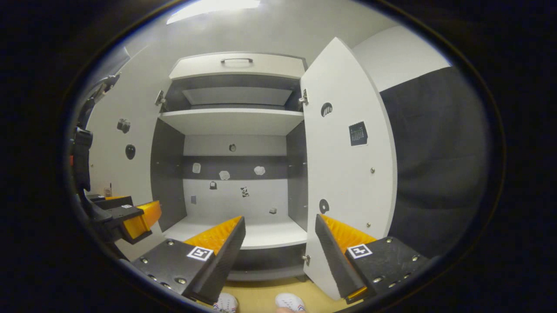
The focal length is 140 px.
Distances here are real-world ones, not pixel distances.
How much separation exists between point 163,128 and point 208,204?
1.510 feet

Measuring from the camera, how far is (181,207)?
0.52m

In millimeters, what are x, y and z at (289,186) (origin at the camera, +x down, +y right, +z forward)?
(147, 48, 664)

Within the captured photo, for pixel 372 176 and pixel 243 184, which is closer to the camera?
pixel 372 176

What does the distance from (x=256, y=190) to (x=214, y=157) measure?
0.28 meters

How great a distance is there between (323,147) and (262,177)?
0.41m

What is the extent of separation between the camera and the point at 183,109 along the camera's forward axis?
1.717ft

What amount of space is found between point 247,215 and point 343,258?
0.66 m

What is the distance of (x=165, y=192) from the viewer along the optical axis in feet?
1.32

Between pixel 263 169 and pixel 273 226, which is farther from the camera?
pixel 263 169

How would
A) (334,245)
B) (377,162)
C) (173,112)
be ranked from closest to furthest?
(334,245)
(377,162)
(173,112)

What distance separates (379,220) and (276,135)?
2.131 feet

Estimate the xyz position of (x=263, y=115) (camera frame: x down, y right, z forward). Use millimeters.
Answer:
(-177, -57, 468)

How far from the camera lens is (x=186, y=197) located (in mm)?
569

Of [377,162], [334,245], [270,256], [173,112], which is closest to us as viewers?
[334,245]

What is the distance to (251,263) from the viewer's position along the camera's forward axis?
442 millimetres

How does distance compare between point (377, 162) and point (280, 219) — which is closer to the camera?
point (377, 162)

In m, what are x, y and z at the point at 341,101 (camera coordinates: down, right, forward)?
(-0.153, 0.146, 0.275)

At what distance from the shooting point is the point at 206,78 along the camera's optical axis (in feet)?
1.32

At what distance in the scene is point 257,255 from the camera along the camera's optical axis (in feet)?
1.60

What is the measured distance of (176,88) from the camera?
0.40 m

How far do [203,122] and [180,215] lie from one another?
0.50 meters

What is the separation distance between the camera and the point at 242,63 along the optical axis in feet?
1.35
